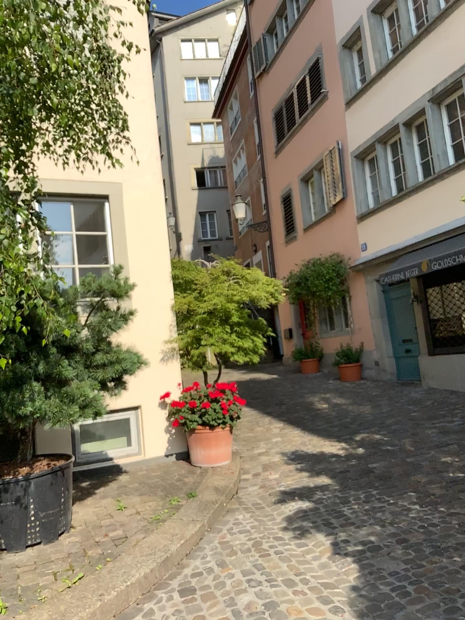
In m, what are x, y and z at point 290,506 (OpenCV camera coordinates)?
(0.45, 1.57, 4.13)

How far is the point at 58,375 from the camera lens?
356 centimetres

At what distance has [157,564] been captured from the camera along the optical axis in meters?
3.23

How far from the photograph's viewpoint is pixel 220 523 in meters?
3.86

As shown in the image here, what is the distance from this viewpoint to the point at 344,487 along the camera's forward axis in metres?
4.45

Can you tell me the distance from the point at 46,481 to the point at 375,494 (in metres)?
2.52

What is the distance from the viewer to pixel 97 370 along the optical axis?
12.2 ft

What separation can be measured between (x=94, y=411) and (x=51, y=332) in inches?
26.6

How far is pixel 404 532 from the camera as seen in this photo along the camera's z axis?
11.2ft

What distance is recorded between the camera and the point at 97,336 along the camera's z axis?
374cm

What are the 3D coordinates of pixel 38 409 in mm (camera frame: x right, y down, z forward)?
(-1336, 694, 3572)

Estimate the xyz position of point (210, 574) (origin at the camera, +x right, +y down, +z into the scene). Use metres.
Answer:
(-0.14, 1.60, 3.14)

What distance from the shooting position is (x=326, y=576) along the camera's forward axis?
117 inches

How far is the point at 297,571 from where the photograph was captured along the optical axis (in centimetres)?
305
